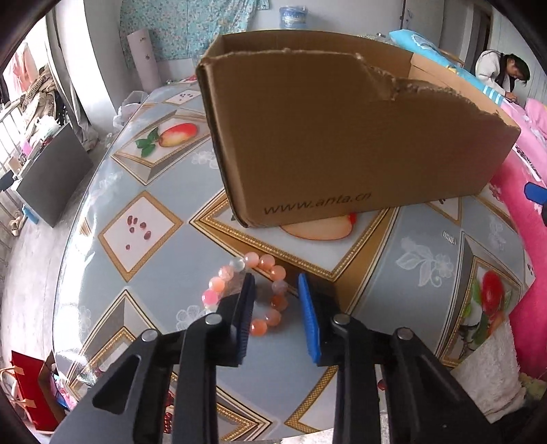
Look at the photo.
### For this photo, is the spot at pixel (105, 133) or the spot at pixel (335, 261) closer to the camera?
spot at pixel (335, 261)

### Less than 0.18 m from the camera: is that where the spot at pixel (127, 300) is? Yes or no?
yes

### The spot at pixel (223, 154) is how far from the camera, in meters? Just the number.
0.089

